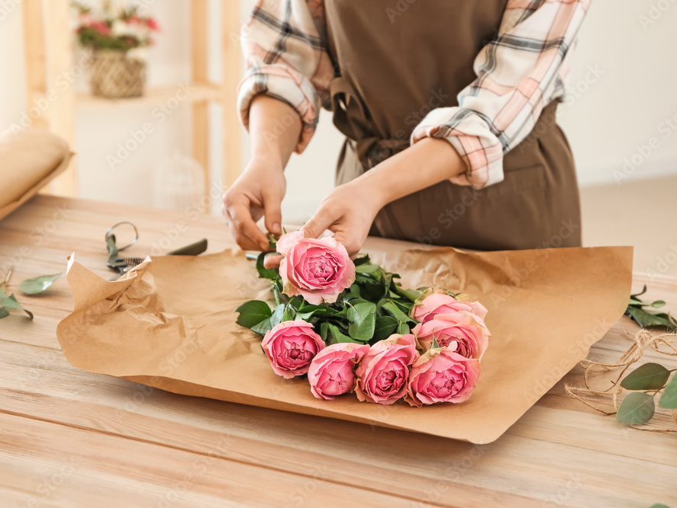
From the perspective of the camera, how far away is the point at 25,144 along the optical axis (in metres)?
1.19

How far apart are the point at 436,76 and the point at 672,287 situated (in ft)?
1.65

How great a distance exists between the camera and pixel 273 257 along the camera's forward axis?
824mm

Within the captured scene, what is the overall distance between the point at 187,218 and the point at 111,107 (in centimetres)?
155

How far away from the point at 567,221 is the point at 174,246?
0.70 m

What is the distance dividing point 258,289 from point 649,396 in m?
0.51

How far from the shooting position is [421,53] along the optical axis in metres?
1.09

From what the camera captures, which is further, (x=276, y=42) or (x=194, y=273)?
(x=276, y=42)

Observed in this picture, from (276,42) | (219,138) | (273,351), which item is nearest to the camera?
(273,351)

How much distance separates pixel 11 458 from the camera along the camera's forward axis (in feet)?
1.91

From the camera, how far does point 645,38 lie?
13.3ft

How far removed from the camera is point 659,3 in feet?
12.9

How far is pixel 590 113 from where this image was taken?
412cm

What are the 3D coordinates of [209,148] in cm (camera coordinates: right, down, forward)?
(-62, -51, 324)

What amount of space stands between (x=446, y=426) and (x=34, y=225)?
0.87 m

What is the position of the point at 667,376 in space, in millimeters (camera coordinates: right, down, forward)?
(320, 119, 642)

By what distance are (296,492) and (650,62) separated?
14.2 feet

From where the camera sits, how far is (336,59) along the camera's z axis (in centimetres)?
122

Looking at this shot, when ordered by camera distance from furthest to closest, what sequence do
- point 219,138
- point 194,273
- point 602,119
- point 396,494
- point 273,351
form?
1. point 602,119
2. point 219,138
3. point 194,273
4. point 273,351
5. point 396,494

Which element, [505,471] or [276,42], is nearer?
[505,471]

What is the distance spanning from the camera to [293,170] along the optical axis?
3478 millimetres

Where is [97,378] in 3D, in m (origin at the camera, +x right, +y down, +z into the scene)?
(-0.26, 0.13, 0.72)
